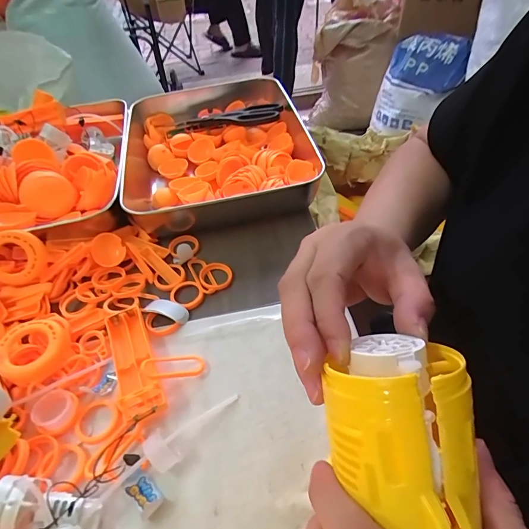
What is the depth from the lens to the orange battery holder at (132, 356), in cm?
32.3
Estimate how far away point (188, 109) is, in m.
0.484
